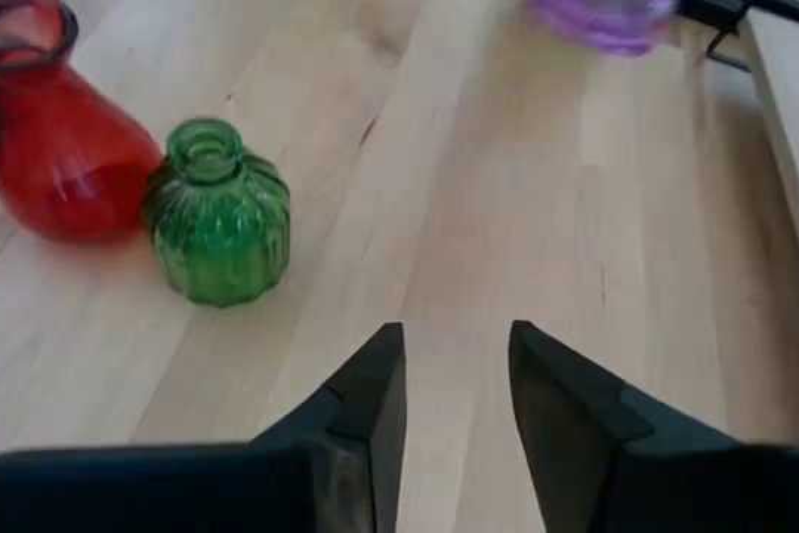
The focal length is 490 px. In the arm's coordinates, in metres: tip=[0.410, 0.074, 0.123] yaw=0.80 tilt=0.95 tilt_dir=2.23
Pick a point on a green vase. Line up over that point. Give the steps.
Green vase: pixel (216, 206)
Where the gripper would land: (375, 461)
Gap right in the image ~ -0.077 m
Gap up in the image ~ 0.082 m
Image right, in the arm's axes = (cos(yaw), sin(yaw)) = (cos(0.80), sin(0.80)) = (0.697, 0.717)
Image up, in the arm's axes = (-sin(yaw), cos(yaw)) = (-0.717, 0.697)
Move = gap right * image right + gap up * image up = -0.077 * (0.697, 0.717) + 0.082 * (-0.717, 0.697) = (-0.112, 0.002) m
Target = tip + move = (0.410, 0.074) + (-0.112, 0.002) = (0.298, 0.076) m
Distance to move = sqrt((-0.112)**2 + 0.002**2) = 0.112 m
Lined up to begin with (within 0.02 m)? 0.112 >= 0.02, so no
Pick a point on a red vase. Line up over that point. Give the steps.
Red vase: pixel (74, 154)
Where the gripper would land: (375, 461)
Gap right in the image ~ -0.139 m
Gap up in the image ~ 0.105 m
Image right, in the arm's axes = (cos(yaw), sin(yaw)) = (cos(0.80), sin(0.80)) = (0.697, 0.717)
Image up, in the arm's axes = (-sin(yaw), cos(yaw)) = (-0.717, 0.697)
Move = gap right * image right + gap up * image up = -0.139 * (0.697, 0.717) + 0.105 * (-0.717, 0.697) = (-0.172, -0.026) m
Target = tip + move = (0.410, 0.074) + (-0.172, -0.026) = (0.238, 0.048) m
Distance to move = sqrt((-0.172)**2 + (-0.026)**2) = 0.174 m
Lined up to begin with (within 0.02 m)? 0.174 >= 0.02, so no
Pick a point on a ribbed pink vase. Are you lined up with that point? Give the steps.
Ribbed pink vase: pixel (613, 24)
Where the gripper would land: (375, 461)
Gap right in the image ~ 0.078 m
Gap up in the image ~ 0.157 m
Image right, in the arm's axes = (cos(yaw), sin(yaw)) = (cos(0.80), sin(0.80)) = (0.697, 0.717)
Image up, in the arm's axes = (-sin(yaw), cos(yaw)) = (-0.717, 0.697)
Move = gap right * image right + gap up * image up = 0.078 * (0.697, 0.717) + 0.157 * (-0.717, 0.697) = (-0.058, 0.165) m
Target = tip + move = (0.410, 0.074) + (-0.058, 0.165) = (0.352, 0.239) m
Distance to move = sqrt((-0.058)**2 + 0.165**2) = 0.175 m
Lined up (within 0.02 m)? 0.175 >= 0.02, so no
